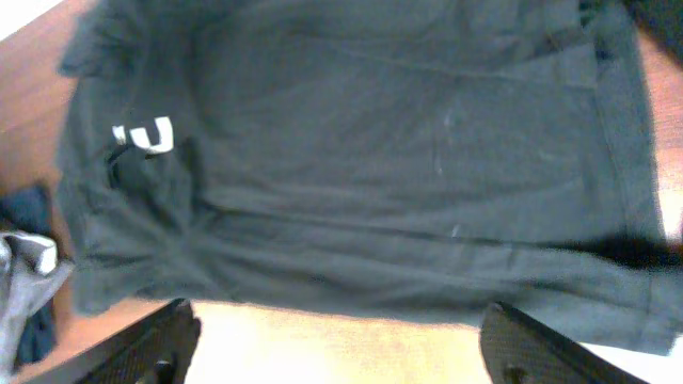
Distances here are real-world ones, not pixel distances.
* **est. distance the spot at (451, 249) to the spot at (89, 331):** 534 millimetres.
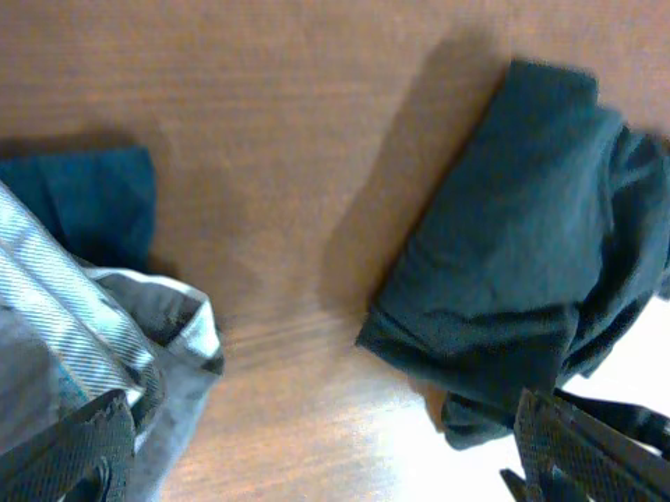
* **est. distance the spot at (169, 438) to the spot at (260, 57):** 237 millimetres.
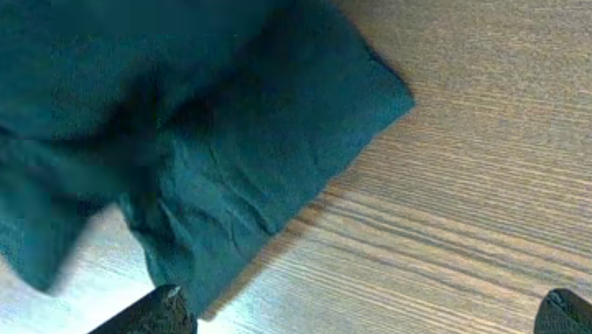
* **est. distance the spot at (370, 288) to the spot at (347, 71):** 133 millimetres.
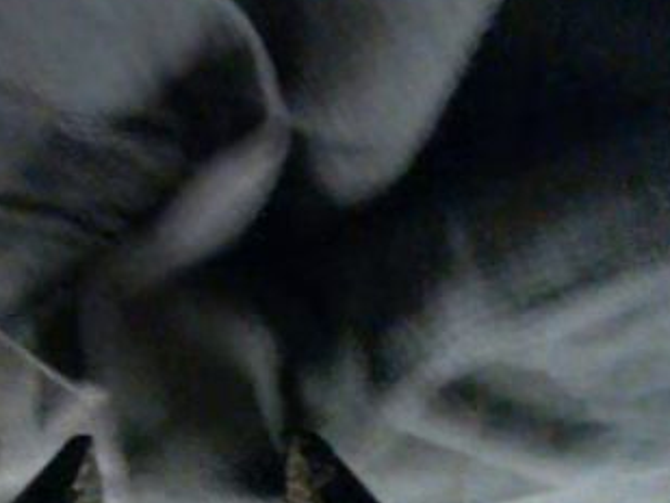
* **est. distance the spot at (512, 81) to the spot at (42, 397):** 98 millimetres.
